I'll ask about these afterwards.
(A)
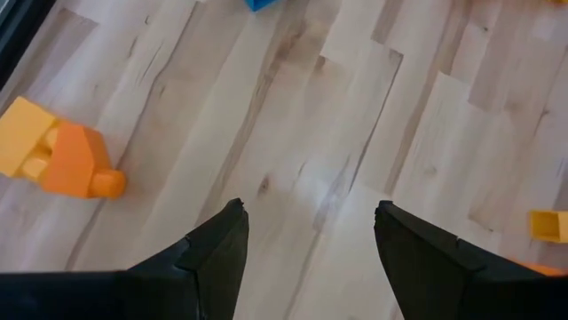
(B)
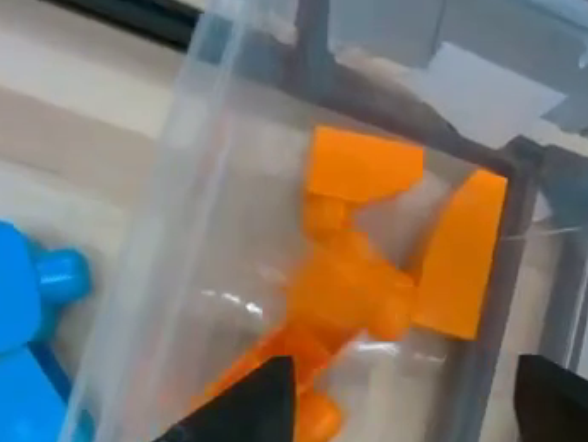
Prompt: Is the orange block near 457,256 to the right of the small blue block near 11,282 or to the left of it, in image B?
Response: right

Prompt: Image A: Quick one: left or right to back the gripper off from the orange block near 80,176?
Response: right

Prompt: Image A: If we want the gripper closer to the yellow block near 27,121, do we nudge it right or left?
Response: left

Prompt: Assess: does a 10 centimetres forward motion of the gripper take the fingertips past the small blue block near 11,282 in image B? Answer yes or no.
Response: No.

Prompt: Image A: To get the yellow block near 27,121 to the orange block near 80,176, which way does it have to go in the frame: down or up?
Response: down

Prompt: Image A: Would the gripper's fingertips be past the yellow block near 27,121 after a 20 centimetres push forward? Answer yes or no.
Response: Yes.

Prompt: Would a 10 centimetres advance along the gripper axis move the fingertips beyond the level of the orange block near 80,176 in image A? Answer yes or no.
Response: No.

